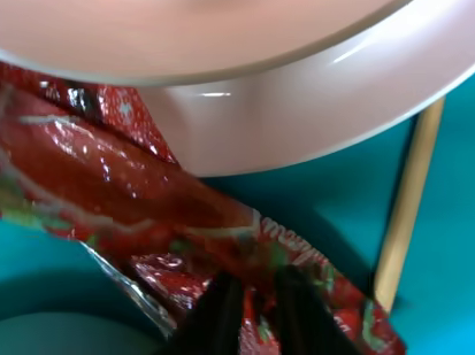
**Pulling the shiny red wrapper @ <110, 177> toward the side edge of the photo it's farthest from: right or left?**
right

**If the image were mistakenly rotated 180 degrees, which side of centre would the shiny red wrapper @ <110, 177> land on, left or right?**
right

